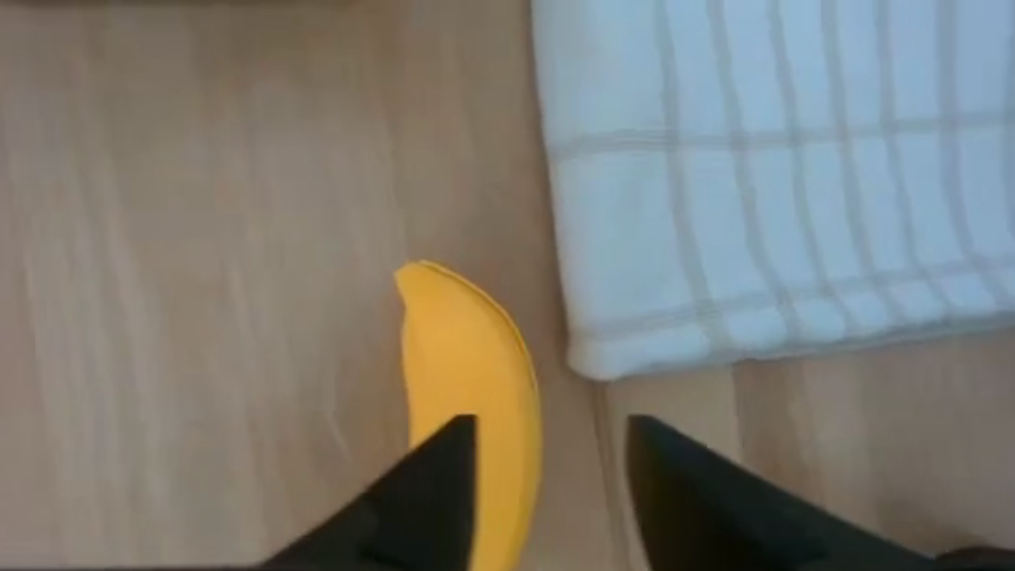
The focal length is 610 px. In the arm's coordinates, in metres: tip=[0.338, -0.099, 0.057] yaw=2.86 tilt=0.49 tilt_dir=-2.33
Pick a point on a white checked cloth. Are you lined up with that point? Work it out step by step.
White checked cloth: pixel (820, 152)
Going straight down, the gripper lands at: (511, 435)
Offset right in the picture ≈ 0.098 m
Offset up in the picture ≈ 0.082 m
Picture right, in the arm's axes = (cos(yaw), sin(yaw)) = (cos(2.86), sin(2.86)) = (-0.961, 0.278)
Picture up, in the arm's axes = (-sin(yaw), cos(yaw)) = (-0.278, -0.961)
Move = offset right * picture right + offset up * picture up = 0.098 * (-0.961, 0.278) + 0.082 * (-0.278, -0.961) = (-0.117, -0.052) m
Target = tip + move = (0.338, -0.099) + (-0.117, -0.052) = (0.221, -0.151) m
Length of the move = sqrt((-0.117)^2 + (-0.052)^2) = 0.128 m
Lined up (within 0.02 m)? 0.128 >= 0.02, so no
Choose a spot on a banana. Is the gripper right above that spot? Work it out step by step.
Banana: pixel (467, 361)
Going straight down, the gripper lands at: (511, 435)
Offset right in the picture ≈ -0.010 m
Offset up in the picture ≈ 0.018 m
Picture right, in the arm's axes = (cos(yaw), sin(yaw)) = (cos(2.86), sin(2.86)) = (-0.961, 0.278)
Picture up, in the arm's axes = (-sin(yaw), cos(yaw)) = (-0.278, -0.961)
Move = offset right * picture right + offset up * picture up = -0.010 * (-0.961, 0.278) + 0.018 * (-0.278, -0.961) = (0.005, -0.020) m
Target = tip + move = (0.338, -0.099) + (0.005, -0.020) = (0.343, -0.119) m
Length of the move = sqrt(0.005^2 + (-0.020)^2) = 0.021 m
Lined up (within 0.02 m)? 0.021 >= 0.02, so no
